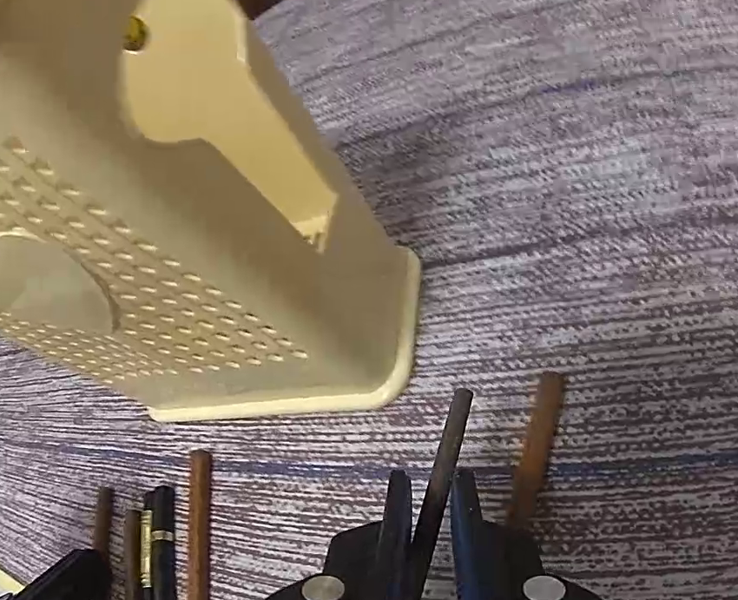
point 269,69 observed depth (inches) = 5.1
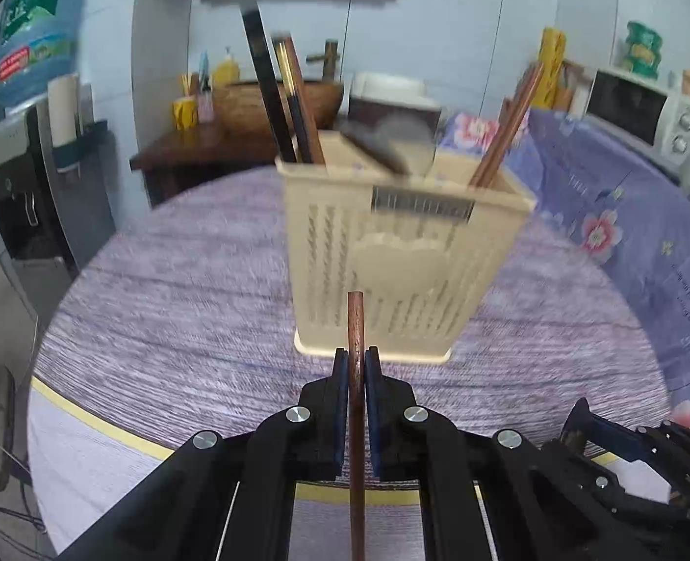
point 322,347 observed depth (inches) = 9.4
